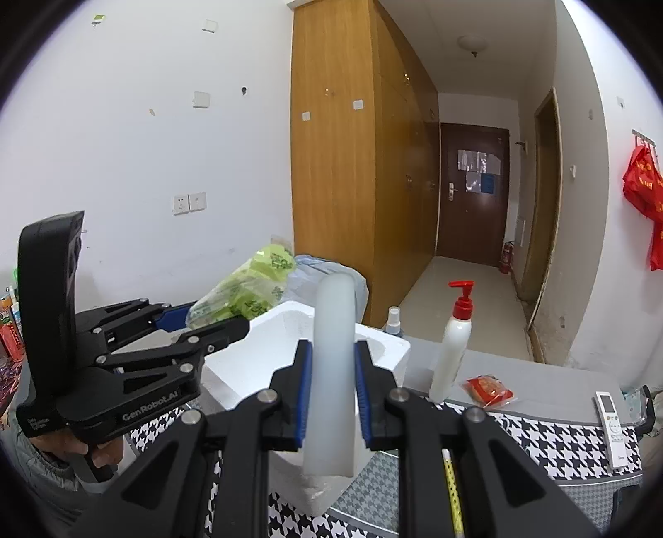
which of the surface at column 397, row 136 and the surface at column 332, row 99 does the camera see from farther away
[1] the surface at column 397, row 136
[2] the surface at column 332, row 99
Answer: [1]
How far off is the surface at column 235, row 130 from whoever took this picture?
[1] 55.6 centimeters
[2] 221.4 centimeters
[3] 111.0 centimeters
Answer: [3]
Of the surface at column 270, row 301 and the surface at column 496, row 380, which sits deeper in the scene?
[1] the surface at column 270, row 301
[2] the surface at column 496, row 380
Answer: [2]
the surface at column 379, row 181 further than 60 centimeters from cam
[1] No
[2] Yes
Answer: [2]
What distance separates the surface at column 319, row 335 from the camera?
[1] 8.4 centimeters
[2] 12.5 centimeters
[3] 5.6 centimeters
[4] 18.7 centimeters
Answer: [2]
